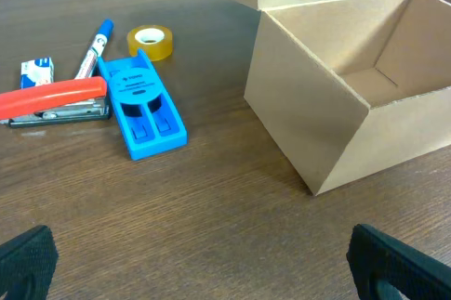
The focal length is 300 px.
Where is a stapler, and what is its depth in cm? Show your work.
Location: (63, 101)
Edges: (46, 84), (51, 124)
Span in the image = √((51 − 46)² + (124 − 84)²) = 40 px
True span ≈ 3.9 cm
Depth = focal length × true span ÷ span in the image = 300 × 3.9 ÷ 40 = 29.2 cm
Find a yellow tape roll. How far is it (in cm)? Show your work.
Location: (151, 36)
Edges: (127, 43), (172, 43)
Span in the image = 172 − 127 = 45 px
True span ≈ 5.3 cm
Depth = focal length × true span ÷ span in the image = 300 × 5.3 ÷ 45 = 35.3 cm
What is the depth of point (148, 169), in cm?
26.6
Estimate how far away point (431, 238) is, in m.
0.24
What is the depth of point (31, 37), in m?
0.39
